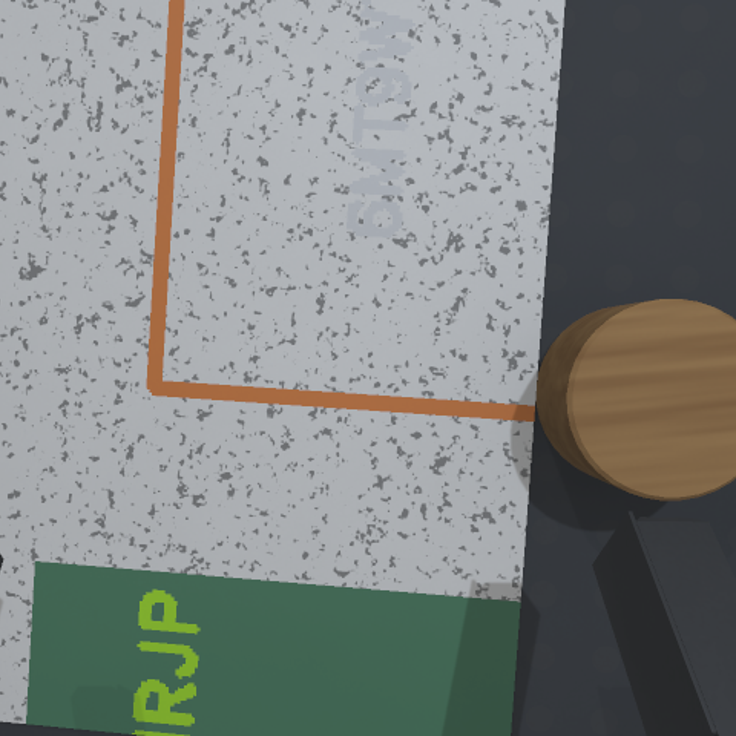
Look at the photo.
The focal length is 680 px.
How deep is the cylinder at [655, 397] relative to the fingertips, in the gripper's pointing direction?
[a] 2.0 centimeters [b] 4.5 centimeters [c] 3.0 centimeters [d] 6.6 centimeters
[c] 3.0 centimeters
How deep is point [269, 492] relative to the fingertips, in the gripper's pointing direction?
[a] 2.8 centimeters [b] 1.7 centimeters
[a] 2.8 centimeters
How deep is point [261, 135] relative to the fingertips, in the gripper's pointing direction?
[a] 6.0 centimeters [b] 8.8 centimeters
[b] 8.8 centimeters
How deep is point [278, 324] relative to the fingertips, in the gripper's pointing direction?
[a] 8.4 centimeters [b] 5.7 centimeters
[b] 5.7 centimeters
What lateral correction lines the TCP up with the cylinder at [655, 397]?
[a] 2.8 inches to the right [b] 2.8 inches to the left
[a] 2.8 inches to the right
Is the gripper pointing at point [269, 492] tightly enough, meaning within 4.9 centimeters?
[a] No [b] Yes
[b] Yes
